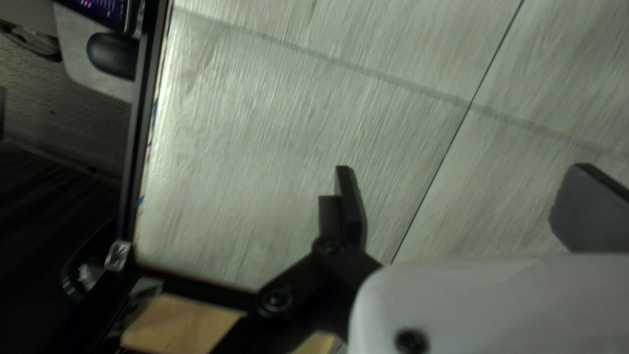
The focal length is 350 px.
**Question:** farther from camera: the spot at column 400, row 61 than the spot at column 222, row 319?
**Answer:** No.

**Question:** Compute the depth of the spot at column 551, row 105 in camera coordinates. (Unit: centimetres)
**Answer:** Estimated at 35.3 centimetres.

**Question:** is the camera less than 20 centimetres away from the spot at column 102, row 271
**Answer:** No.

**Question:** Looking at this photo, what's the depth of the spot at column 397, row 70, in centimetres?
**Answer:** It's 33.9 centimetres away.

**Question:** Tell me how far it is between the spot at column 400, row 61 and the spot at column 379, row 163. (Unit: centimetres)
**Answer:** Around 10.4 centimetres.

